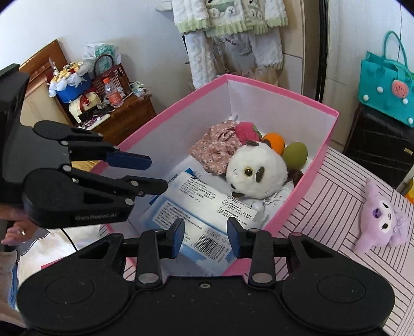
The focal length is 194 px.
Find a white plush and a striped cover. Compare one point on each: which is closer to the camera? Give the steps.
White plush: pixel (256, 176), depth ≈ 22.5 cm
Striped cover: pixel (323, 196), depth ≈ 25.2 cm
Compare the depths: 22.5 < 25.2
Closer to the camera: white plush
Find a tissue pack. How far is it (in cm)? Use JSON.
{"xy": [204, 206], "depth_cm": 24.1}
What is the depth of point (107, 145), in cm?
18.3
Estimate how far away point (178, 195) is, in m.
0.255
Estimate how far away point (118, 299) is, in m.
0.043
